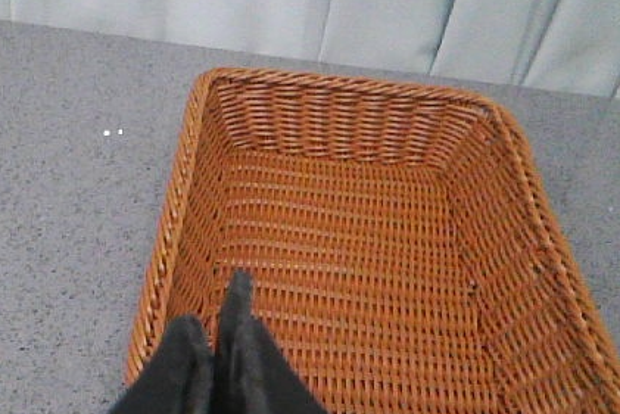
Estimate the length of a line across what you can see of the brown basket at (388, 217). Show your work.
Physical size ≈ 24.4 cm
Opposite edges: (157, 238), (595, 311)
Size in pixels = √((595 − 157)² + (311 − 238)²) = 444 px
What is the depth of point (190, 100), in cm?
53.1
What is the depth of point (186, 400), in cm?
9.2
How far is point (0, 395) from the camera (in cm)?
39.7
